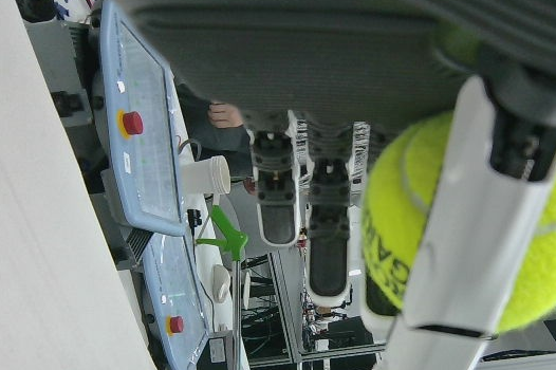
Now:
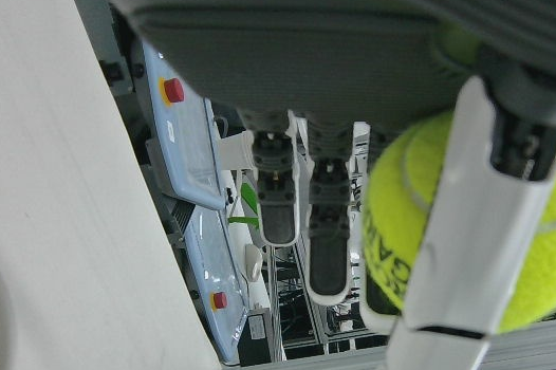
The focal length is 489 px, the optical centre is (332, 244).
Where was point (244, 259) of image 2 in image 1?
[211, 280]
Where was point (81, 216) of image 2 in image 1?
[19, 251]
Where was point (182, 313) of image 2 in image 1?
[127, 342]
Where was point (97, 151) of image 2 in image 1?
[42, 186]
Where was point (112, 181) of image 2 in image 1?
[57, 214]
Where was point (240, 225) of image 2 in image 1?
[209, 247]
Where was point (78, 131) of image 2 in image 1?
[22, 168]
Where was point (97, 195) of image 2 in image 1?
[39, 229]
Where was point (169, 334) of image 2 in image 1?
[110, 364]
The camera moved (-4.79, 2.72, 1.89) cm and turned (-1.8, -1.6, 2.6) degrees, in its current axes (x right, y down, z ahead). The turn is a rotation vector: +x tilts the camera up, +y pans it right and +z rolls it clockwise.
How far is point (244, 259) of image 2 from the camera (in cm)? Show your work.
Match in image 1: (211, 280)
Lens distortion: small
Corrected for the turn = (211, 280) rotated by (1.8, 1.6, -2.6) degrees = (227, 270)
Parallax in x = 227 - 244 = -17 px
Pixels from centre = 227 - 332 = -105 px
Depth = (focal length × move right - pixels from centre × move ahead) / parallax = (489 × (-4.79) - (-105) × 1.89) / (-17) = (-2342.31 - (-198.45)) / (-17) = -2143.86 / (-17) = 126.1 cm
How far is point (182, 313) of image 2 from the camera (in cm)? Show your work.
Match in image 1: (127, 342)
Lens distortion: small
Corrected for the turn = (127, 342) rotated by (1.8, 1.6, -2.6) degrees = (148, 334)
Parallax in x = 148 - 182 = -34 px
Pixels from centre = 148 - 332 = -184 px
Depth = (focal length × move right - pixels from centre × move ahead) / parallax = (489 × (-4.79) - (-184) × 1.89) / (-34) = (-2342.31 - (-347.76)) / (-34) = -1994.55 / (-34) = 58.7 cm
